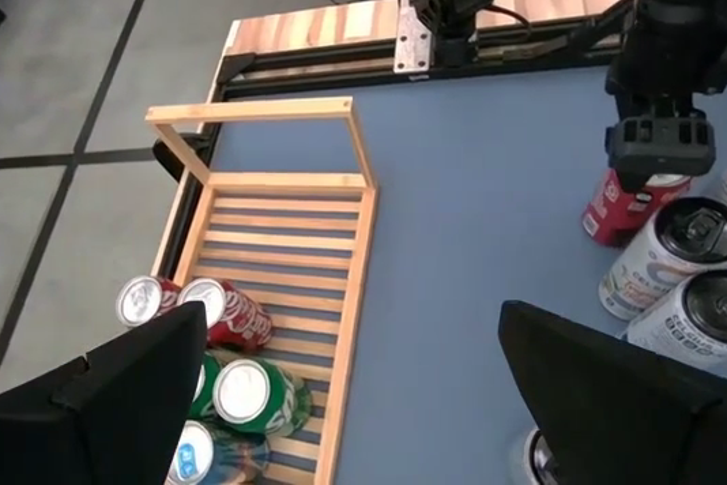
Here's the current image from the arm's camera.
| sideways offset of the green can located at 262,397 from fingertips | 55 mm to the left |
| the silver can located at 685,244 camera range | 315 mm |
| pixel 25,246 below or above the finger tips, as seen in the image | Above |
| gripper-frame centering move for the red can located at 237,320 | 87 mm to the left; 170 mm down |
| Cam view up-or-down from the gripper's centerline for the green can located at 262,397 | Down |
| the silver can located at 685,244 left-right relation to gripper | Right |
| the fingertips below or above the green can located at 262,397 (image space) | Above |
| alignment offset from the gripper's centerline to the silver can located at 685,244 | 258 mm to the right; 52 mm down |
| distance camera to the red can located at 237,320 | 446 mm |
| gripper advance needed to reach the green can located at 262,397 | 214 mm |
